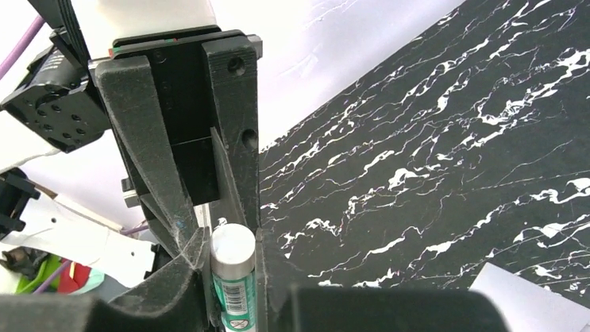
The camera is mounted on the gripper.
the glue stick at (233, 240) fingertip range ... 2.8 centimeters.
